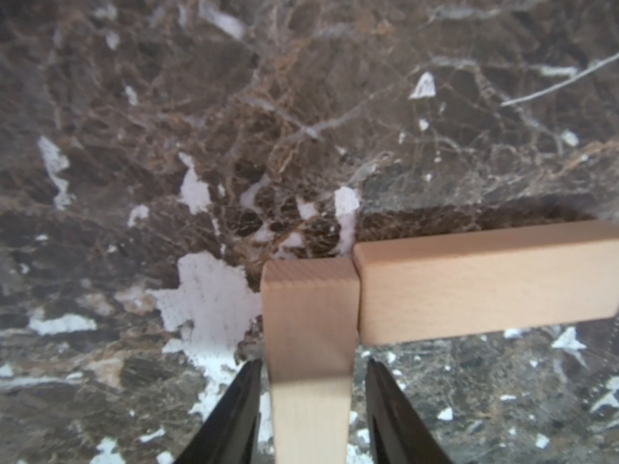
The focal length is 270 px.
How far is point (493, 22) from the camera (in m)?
0.068
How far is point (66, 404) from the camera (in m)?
0.104
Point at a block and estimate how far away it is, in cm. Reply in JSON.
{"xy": [493, 280], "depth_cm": 8.3}
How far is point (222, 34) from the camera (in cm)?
6.5
